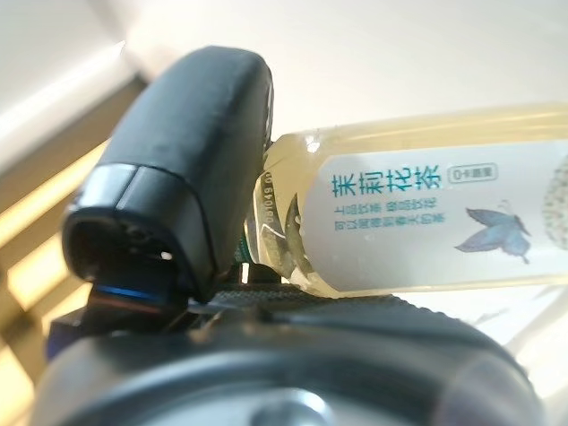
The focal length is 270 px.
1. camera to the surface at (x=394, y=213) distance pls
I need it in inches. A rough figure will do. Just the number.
3
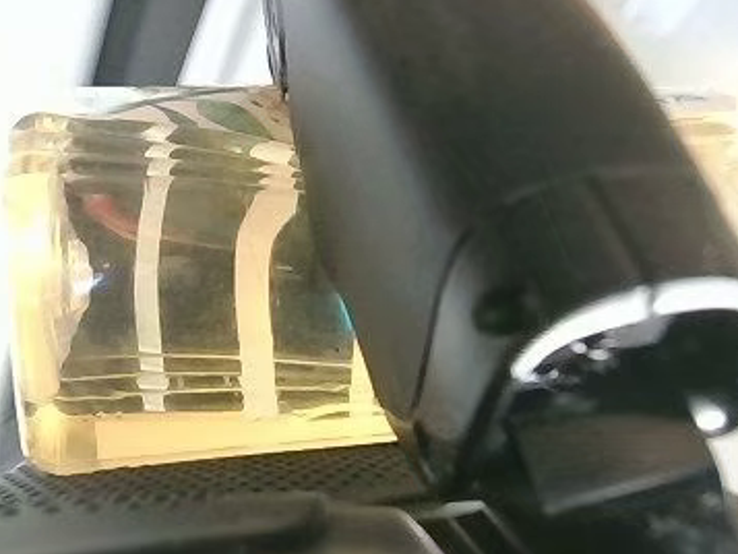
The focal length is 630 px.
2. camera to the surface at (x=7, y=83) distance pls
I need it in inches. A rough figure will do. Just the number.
16
